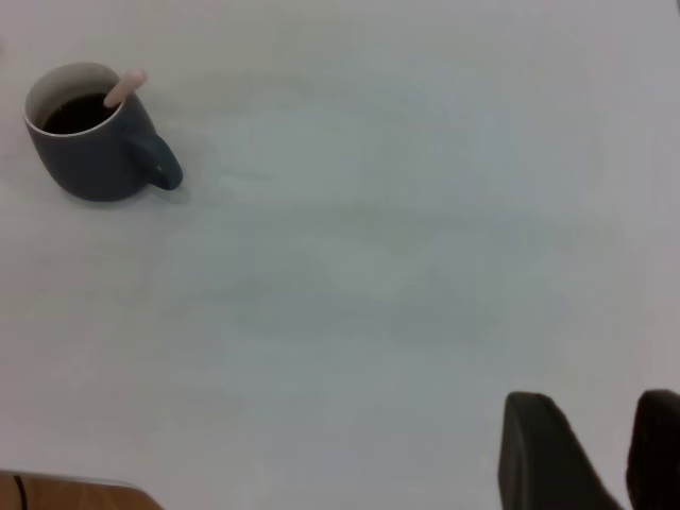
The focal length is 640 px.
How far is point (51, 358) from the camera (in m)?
0.505
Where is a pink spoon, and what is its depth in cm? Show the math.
Pixel: (131, 80)
Endpoints: (104, 103), (144, 70)
Apparent size = √((144 - 104)² + (103 - 70)²) = 52 px
Actual size ≈ 4.1 cm
Depth = focal length × actual size / apparent size = 640 × 4.1 / 52 = 50.5 cm
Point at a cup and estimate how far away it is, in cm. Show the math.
Pixel: (104, 162)
Endpoints: (48, 170), (145, 109)
Apparent size = √((145 - 48)² + (170 - 109)²) = 115 px
Actual size ≈ 9.3 cm
Depth = focal length × actual size / apparent size = 640 × 9.3 / 115 = 51.8 cm
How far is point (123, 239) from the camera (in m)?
0.558
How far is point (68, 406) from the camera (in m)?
0.487
